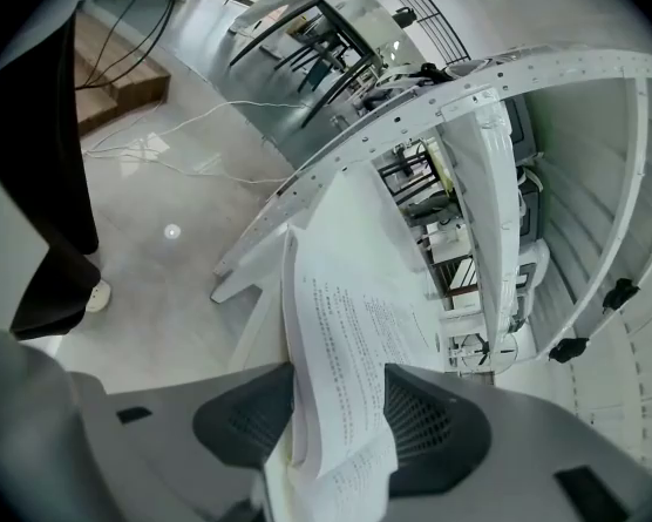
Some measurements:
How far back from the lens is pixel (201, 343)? 592 millimetres
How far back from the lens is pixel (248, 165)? 905 millimetres
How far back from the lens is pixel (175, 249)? 618 millimetres
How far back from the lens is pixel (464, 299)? 3522 millimetres
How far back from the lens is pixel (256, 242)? 497 millimetres
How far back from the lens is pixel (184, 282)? 616 millimetres
